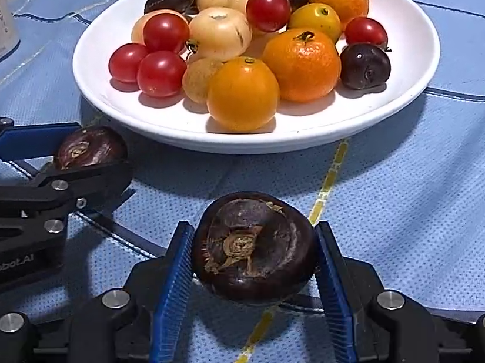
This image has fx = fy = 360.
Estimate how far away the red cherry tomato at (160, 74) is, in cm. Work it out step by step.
Actual size ≈ 2.9 cm
Edges: (155, 97), (166, 51)
Size in the image = √((166 − 155)² + (97 − 51)²) = 47 px
Distance from the camera = focal length × actual size ÷ size in the image = 360 × 2.9 ÷ 47 = 22.2 cm
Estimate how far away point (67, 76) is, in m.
0.27
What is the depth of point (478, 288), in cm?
12.9
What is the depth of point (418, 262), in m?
0.14
